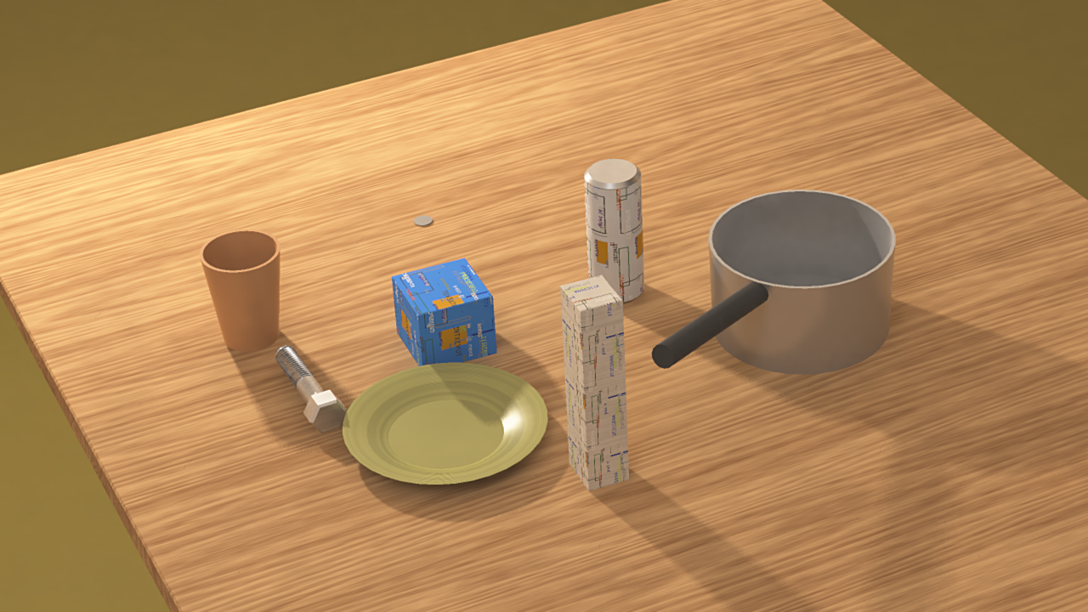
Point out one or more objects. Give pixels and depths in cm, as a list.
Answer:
- bolt [315,398]: 216.6 cm
- box [595,382]: 202.7 cm

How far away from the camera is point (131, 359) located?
7.501ft

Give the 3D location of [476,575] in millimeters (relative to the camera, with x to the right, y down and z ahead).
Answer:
(-55, 221, 2000)

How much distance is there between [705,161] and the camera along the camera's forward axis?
2.542 meters

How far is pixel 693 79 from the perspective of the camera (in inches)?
105.94

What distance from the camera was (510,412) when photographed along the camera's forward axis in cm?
217.3

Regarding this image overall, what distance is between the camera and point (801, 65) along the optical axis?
106.57 inches

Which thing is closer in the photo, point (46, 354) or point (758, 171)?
point (46, 354)

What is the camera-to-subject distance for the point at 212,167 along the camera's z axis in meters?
2.580

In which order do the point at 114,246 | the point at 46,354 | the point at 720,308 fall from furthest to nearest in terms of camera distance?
1. the point at 114,246
2. the point at 46,354
3. the point at 720,308

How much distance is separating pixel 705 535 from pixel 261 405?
444mm

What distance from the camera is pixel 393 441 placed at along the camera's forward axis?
2.152m

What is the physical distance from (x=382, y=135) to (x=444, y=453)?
58.3 cm

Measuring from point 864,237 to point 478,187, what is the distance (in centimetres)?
43.7

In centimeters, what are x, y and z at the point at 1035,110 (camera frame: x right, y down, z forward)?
(86.0, -34.3, 427.1)

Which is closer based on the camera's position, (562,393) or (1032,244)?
(562,393)

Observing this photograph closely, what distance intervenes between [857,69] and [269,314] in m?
0.782

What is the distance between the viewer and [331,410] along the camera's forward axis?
2.164 metres
